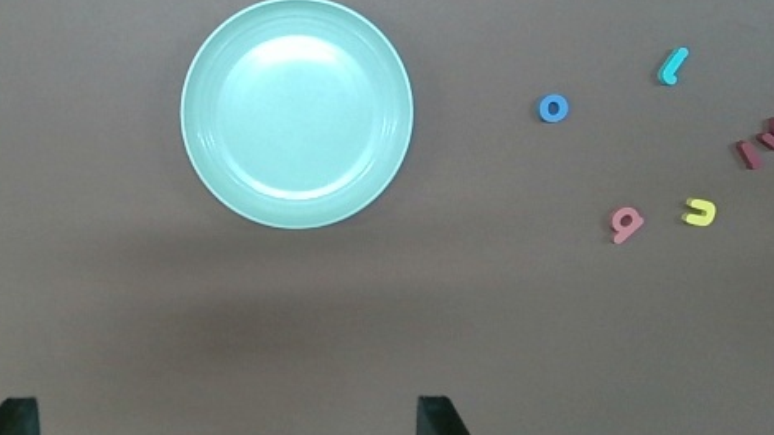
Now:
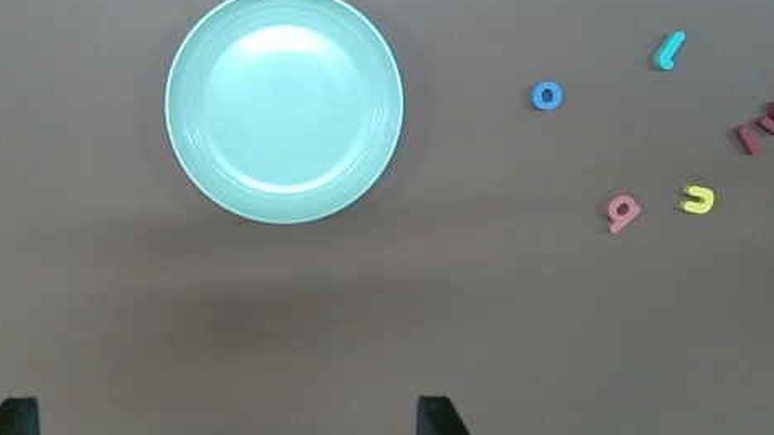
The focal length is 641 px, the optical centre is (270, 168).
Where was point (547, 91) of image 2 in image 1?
[553, 104]
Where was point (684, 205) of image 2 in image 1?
[686, 217]
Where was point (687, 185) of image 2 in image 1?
[689, 198]
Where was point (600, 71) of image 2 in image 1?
[605, 85]
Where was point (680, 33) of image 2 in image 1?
[684, 49]
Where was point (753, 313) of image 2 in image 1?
[753, 325]
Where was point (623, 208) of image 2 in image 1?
[626, 219]
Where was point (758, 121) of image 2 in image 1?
[759, 136]
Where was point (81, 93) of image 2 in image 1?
[98, 97]
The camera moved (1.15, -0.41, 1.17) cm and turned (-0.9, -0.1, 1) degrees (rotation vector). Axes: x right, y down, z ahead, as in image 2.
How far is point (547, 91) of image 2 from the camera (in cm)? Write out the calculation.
In image 1: (553, 104)
Lens distortion: small
With the camera's turn undone = (553, 104) rotated by (0.9, 0.1, -1) degrees = (554, 89)
Disparity in x = 554 - 547 = 7 px, too small to triangulate
Depth ~ 55.1 cm
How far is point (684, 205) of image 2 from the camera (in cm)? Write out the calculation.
In image 1: (686, 217)
Lens distortion: small
With the camera's turn undone = (686, 217) rotated by (0.9, 0.1, -1) degrees = (688, 200)
Disparity in y = 200 - 205 = -5 px, too small to triangulate
Depth ~ 56.4 cm
